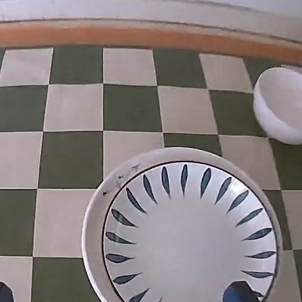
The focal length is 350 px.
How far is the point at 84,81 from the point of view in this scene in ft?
1.558

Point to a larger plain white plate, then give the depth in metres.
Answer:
(94, 227), 0.325 metres

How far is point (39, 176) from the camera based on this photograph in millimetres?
388

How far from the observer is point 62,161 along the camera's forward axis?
1.320ft

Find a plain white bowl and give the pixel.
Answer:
(292, 105)

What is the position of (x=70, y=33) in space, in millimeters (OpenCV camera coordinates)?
(-125, -191, 527)

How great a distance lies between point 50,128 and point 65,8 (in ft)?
0.775

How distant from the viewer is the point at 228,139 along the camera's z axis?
457 millimetres

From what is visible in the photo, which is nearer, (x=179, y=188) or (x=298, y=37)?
(x=179, y=188)

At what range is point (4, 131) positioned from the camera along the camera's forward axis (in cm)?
41.3

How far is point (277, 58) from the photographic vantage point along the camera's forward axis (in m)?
0.573

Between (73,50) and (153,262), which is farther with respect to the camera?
(73,50)

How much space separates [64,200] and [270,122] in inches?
10.78

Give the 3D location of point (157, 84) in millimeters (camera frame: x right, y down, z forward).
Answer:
(9, -96, 491)

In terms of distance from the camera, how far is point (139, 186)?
358 mm

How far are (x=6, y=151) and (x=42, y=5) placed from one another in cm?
27.2

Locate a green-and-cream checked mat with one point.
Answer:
[12,159]

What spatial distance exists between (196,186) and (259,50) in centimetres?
32.6

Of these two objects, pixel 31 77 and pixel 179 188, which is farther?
pixel 31 77

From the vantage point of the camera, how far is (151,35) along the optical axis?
54.9cm
